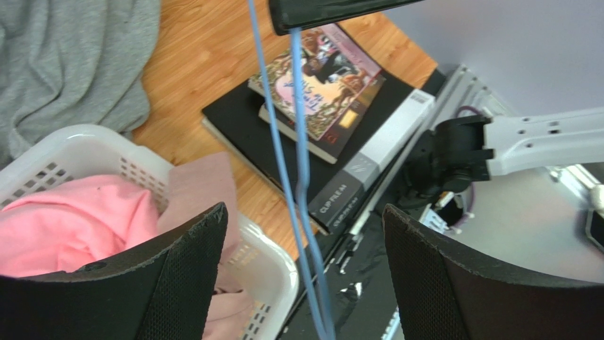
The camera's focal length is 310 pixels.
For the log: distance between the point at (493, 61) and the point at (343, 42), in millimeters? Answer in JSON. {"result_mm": 328}
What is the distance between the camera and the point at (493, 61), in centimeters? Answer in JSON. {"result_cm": 60.9}
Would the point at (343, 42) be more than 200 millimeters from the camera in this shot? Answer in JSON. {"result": true}
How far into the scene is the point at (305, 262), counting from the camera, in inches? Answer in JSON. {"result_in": 15.9}
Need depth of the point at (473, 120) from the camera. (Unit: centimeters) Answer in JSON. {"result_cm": 38.5}
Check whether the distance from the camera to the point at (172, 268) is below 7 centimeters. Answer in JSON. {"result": false}
